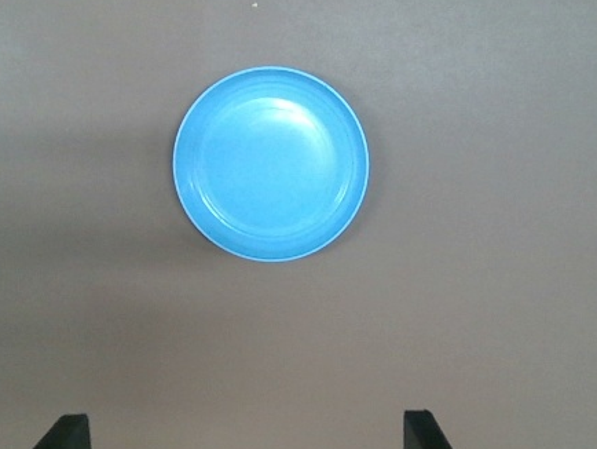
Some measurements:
Q1. Not the pixel distance, the real one: how far is the spot at pixel <385, 237> from the spot at pixel <43, 43>? In inches, please.
A1. 15.9

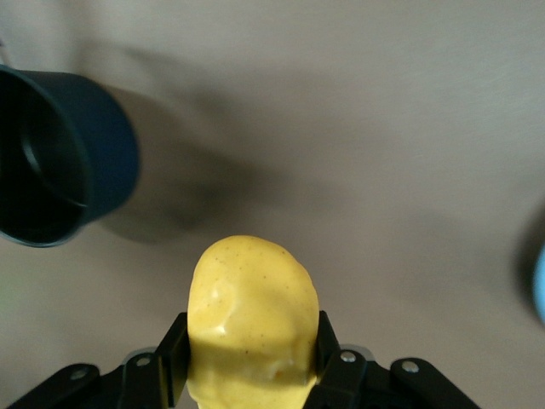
Q2. Not the pixel distance, the real one: how far is the spot at pixel <88, 181> from the spot at pixel <451, 315>? In inches, please.
A2. 14.5

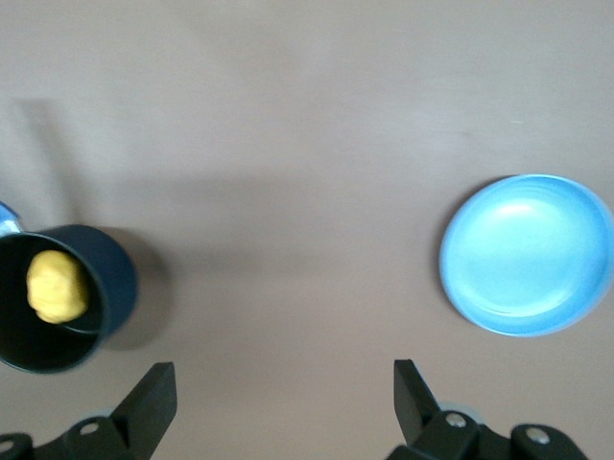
Q3. Not the pixel distance, the real one: how far is the spot at pixel <295, 225> from the spot at pixel <497, 267>? In inches, please.
A3. 9.9

